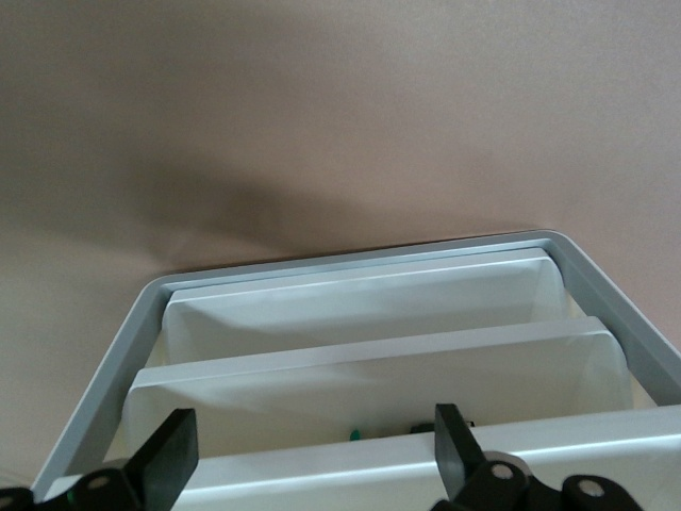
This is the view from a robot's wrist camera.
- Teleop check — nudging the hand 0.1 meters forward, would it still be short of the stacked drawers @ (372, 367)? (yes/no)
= no
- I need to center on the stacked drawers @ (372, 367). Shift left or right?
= right
